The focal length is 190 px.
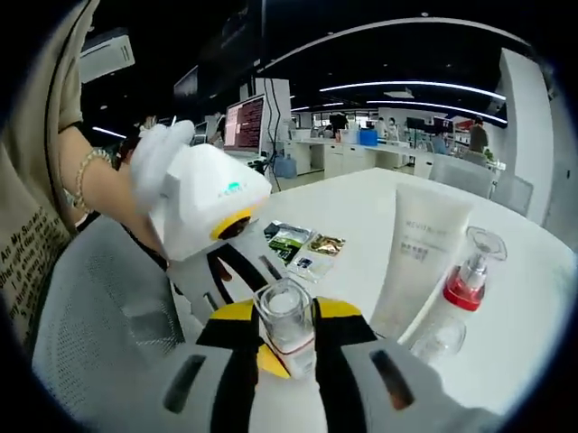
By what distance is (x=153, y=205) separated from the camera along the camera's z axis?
0.280 ft

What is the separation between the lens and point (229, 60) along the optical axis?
46.3 cm

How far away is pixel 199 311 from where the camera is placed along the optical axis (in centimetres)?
11.2

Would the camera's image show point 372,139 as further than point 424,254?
Yes

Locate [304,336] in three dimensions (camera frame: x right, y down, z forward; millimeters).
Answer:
(11, 77, 104)

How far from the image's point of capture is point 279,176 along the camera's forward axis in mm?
3803

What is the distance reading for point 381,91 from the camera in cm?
412.0

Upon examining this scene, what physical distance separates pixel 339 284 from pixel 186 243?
248 millimetres

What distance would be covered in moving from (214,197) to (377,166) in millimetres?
3185

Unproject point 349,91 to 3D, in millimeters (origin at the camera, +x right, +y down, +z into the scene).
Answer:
(1812, -3621, 4428)

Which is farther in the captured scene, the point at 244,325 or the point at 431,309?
the point at 431,309

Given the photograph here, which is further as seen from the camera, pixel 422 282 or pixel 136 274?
pixel 136 274

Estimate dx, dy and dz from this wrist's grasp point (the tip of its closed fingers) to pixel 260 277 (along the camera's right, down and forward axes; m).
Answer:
(-0.033, -0.005, 0.022)

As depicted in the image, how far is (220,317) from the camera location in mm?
83

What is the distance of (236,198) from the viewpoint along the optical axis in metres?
0.090

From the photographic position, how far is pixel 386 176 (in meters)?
0.879

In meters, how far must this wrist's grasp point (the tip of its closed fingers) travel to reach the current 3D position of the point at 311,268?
0.195

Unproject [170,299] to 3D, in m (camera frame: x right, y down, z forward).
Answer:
(-0.199, 0.141, 0.255)

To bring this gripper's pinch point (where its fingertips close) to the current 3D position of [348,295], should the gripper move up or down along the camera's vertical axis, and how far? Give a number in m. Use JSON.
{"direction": "down", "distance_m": 0.062}

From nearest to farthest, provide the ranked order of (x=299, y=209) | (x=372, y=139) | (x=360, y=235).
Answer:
1. (x=360, y=235)
2. (x=299, y=209)
3. (x=372, y=139)

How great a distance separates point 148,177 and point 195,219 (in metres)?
0.033

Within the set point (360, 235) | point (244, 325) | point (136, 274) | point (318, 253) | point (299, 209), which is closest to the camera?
point (244, 325)

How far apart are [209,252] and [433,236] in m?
0.161

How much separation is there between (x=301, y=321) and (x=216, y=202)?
0.266 feet

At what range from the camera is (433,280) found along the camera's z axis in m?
0.108

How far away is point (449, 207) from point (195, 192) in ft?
0.490

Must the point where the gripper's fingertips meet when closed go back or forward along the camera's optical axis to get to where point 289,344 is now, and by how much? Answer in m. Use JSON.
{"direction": "back", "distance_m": 0.026}
